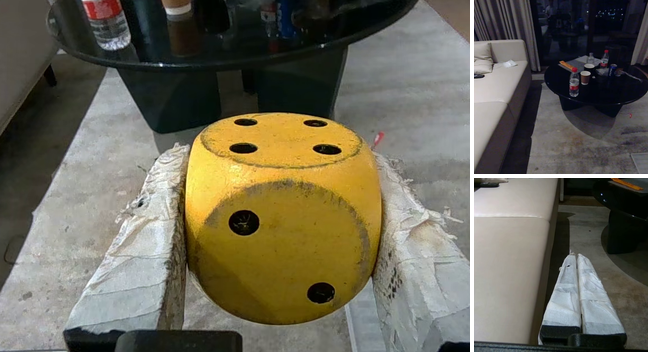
What's the z-distance of the surface at 438,57 from the camera?
4.5 ft
What's the additional depth of the surface at 236,91 compared with the surface at 292,335?
2.1 ft
Please identify which of the surface at 303,344 and the surface at 14,157 is nearest the camera.
the surface at 303,344
